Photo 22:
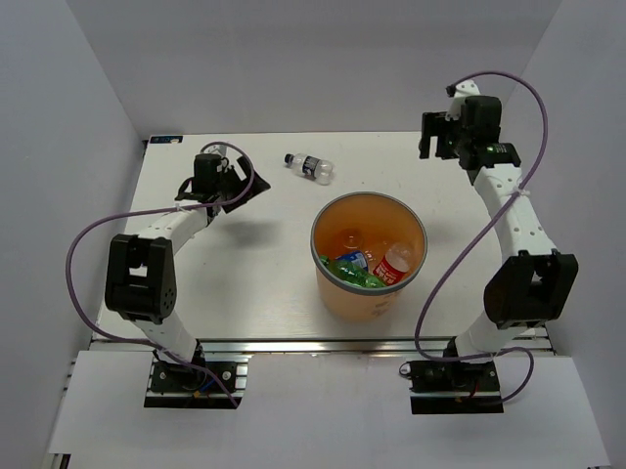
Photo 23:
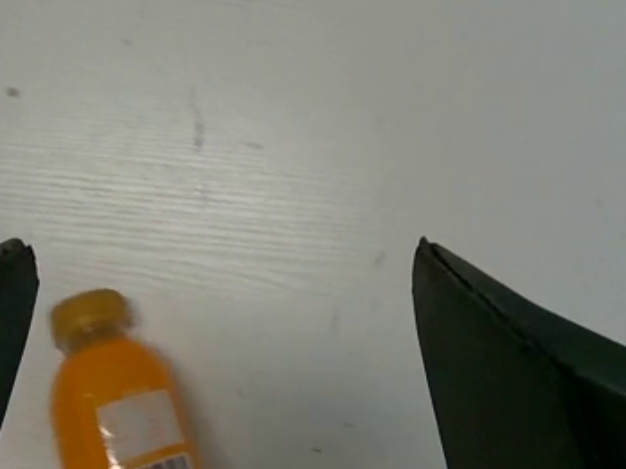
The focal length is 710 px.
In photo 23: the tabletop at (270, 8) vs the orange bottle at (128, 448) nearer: The orange bottle
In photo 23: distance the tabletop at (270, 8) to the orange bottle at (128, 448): 256 millimeters
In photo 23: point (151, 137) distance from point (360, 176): 123 millimeters
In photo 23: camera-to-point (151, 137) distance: 400 millimeters
